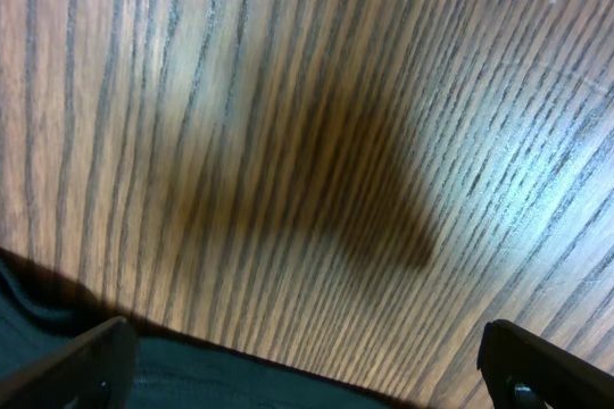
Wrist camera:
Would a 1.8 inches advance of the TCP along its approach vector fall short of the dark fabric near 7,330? No.
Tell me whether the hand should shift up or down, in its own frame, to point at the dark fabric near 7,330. Down.
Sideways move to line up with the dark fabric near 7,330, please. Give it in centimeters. Left: 11.3 centimeters.
